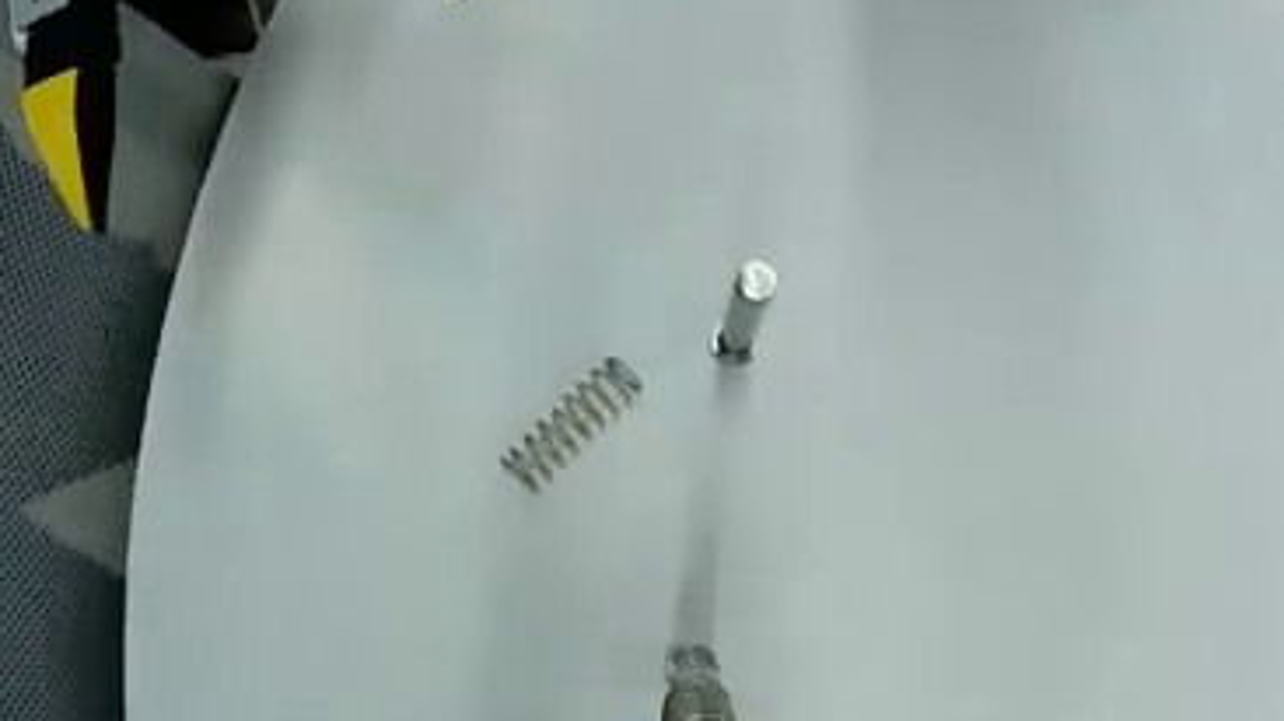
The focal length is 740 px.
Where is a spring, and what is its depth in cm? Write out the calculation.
Position in the image: (607, 393)
Edge pixels: (515, 477), (629, 369)
Size in the image = sqrt((629 - 515)^2 + (477 - 369)^2) = 157 px
Physical size ≈ 5.3 cm
Depth = focal length * physical size / size in the image = 740 * 5.3 / 157 = 25.0 cm
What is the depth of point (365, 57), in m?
0.276
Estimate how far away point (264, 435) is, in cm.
24.1
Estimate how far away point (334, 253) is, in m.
0.257
